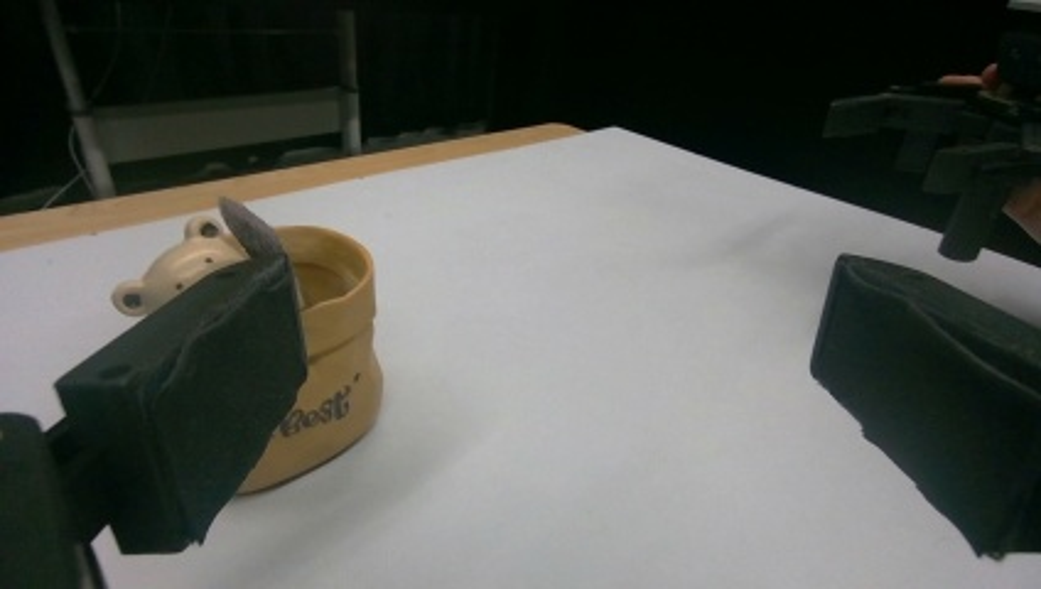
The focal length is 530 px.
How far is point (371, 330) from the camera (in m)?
0.209
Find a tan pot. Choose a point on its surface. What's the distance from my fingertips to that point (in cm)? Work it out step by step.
Where the fingertips would meet: at (568, 304), depth ~ 11.2 cm
Tan pot: at (330, 418), depth ~ 20.4 cm
Ahead = object depth - fingertip depth = 20.4 - 11.2 = 9.2 cm
Right of the fingertips ~ -8.3 cm
Down from the fingertips ~ 4.5 cm
Distance = sqrt(ahead**2 + right**2 + down**2) = sqrt(9.2**2 + (-8.3)**2 + 4.5**2) = 13.2 cm
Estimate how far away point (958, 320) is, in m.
0.065
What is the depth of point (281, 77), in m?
1.851
